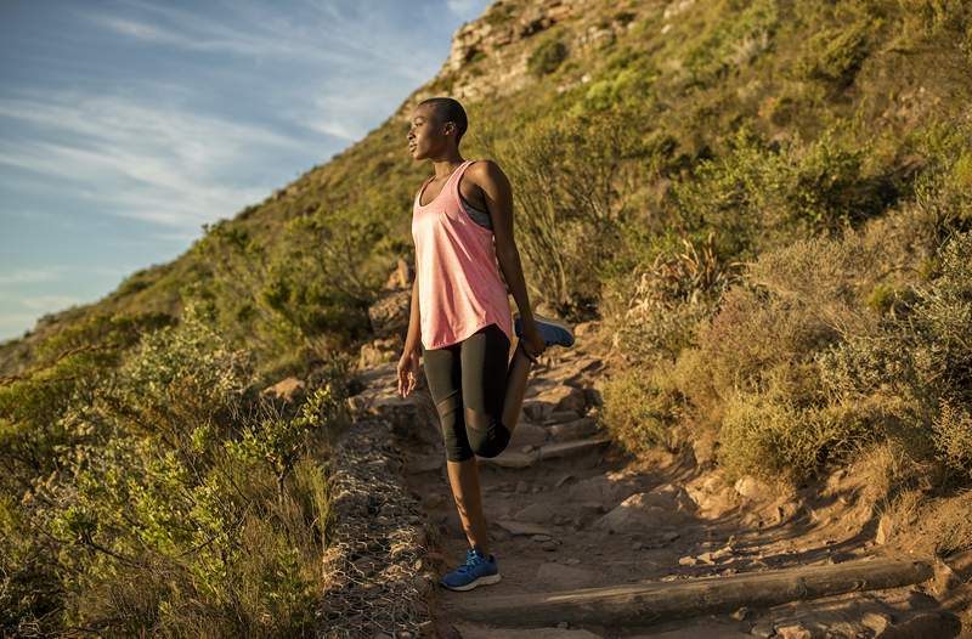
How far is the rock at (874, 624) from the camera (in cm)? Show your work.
Endpoints: (867, 632), (888, 614)
True size ≈ 12.0 cm
Apparent size = √((888 - 867)² + (632 - 614)²) = 28 px
Focal length ≈ 630 px
Depth = focal length × true size / apparent size = 630 × 12.0 / 28 = 270.0 cm
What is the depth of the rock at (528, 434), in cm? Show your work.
Endpoints: (512, 434), (547, 434)
True size ≈ 33.8 cm
Apparent size = 547 - 512 = 35 px
Depth = focal length × true size / apparent size = 630 × 33.8 / 35 = 608.4 cm
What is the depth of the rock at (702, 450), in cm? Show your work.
Endpoints: (704, 439), (704, 466)
True size ≈ 21.1 cm
Apparent size = 466 - 439 = 27 px
Depth = focal length × true size / apparent size = 630 × 21.1 / 27 = 492.3 cm
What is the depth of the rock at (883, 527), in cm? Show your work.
Endpoints: (888, 514), (880, 544)
True size ≈ 17.0 cm
Apparent size = √((888 - 880)² + (544 - 514)²) = 31 px
Depth = focal length × true size / apparent size = 630 × 17.0 / 31 = 345.5 cm
